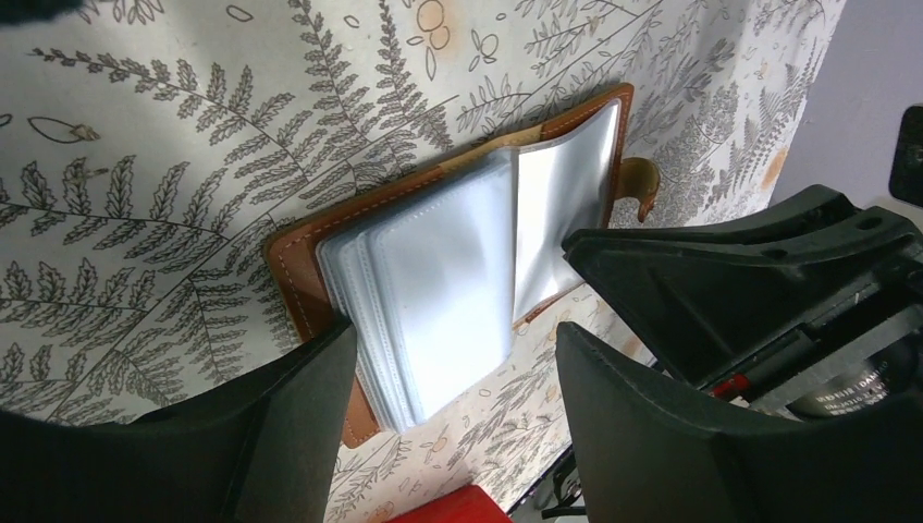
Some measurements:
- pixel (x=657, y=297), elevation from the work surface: 5 centimeters
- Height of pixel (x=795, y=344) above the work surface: 10 centimeters
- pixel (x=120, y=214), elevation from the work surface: 0 centimeters
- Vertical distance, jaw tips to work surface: 3 centimeters
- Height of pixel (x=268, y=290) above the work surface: 0 centimeters
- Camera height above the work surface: 11 centimeters
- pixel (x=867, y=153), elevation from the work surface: 4 centimeters
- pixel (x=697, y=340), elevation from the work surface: 7 centimeters
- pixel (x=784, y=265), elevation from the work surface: 8 centimeters
